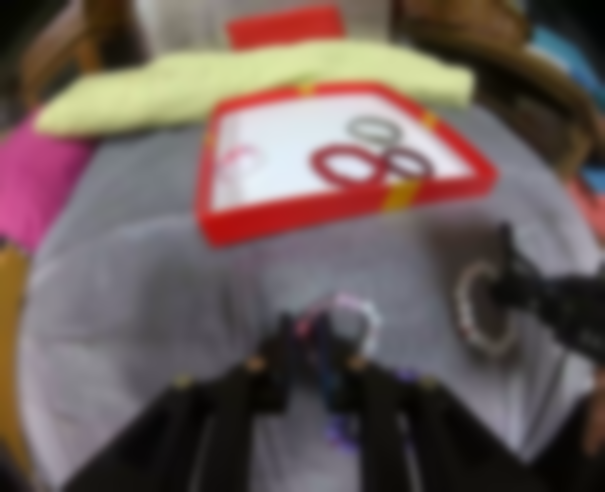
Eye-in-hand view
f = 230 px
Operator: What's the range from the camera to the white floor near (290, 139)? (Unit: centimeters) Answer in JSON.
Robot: {"result_cm": 22.5}
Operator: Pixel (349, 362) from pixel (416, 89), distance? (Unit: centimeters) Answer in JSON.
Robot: {"result_cm": 44.8}
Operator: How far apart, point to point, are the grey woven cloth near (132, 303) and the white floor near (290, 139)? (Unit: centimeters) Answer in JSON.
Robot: {"result_cm": 21.5}
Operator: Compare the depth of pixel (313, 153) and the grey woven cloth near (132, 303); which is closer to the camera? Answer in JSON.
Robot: {"result": "grey woven cloth near (132, 303)"}
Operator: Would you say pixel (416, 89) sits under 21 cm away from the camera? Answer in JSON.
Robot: {"result": false}
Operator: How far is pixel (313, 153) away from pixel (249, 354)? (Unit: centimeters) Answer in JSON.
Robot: {"result_cm": 18.0}
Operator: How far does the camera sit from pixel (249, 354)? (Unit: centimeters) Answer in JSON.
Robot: {"result_cm": 11.5}
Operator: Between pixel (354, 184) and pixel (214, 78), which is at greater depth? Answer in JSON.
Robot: {"result": "pixel (214, 78)"}
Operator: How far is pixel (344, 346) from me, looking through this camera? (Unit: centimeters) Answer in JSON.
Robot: {"result_cm": 9.0}
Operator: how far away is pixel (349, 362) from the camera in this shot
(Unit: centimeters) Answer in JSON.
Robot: {"result_cm": 7.8}
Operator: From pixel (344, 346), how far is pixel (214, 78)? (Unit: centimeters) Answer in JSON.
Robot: {"result_cm": 37.6}
